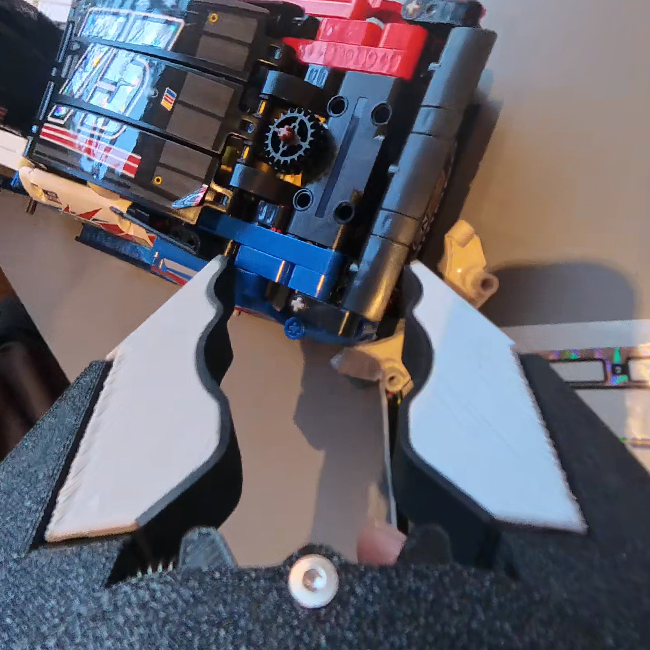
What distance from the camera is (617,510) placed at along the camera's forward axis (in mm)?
66

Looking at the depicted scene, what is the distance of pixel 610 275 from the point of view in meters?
0.141

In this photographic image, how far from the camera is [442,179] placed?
0.471 feet

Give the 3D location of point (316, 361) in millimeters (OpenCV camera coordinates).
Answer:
(-4, 16, 192)

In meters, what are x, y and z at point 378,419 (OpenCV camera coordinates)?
(0.021, 0.038, 0.177)

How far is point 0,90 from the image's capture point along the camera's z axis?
0.598 feet

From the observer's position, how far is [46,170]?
19.6 centimetres

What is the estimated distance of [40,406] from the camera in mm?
371

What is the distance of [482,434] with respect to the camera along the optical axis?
0.077m

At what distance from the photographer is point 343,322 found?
139 millimetres

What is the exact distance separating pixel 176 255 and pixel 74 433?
11.0 cm

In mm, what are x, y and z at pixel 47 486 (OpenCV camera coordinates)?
(-42, 25, 67)

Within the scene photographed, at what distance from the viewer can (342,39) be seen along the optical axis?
0.138 metres

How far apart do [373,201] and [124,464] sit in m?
0.105
